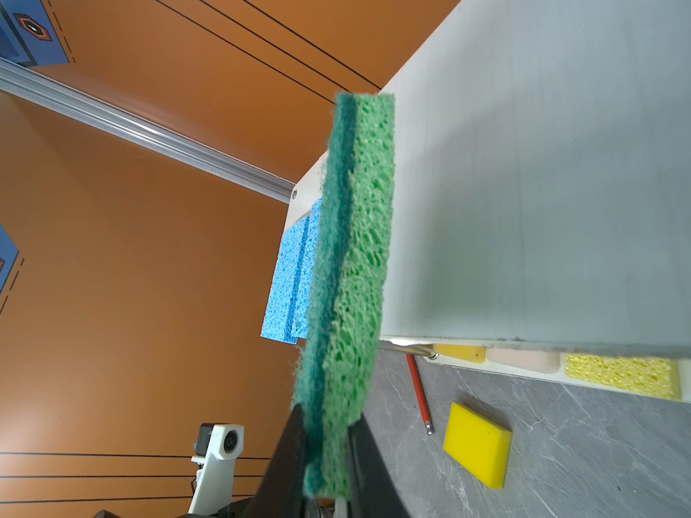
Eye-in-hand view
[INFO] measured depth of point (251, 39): 396mm
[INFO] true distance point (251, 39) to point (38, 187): 524mm
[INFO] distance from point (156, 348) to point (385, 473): 704mm
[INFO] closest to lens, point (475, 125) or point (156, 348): point (475, 125)
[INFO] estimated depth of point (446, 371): 544mm
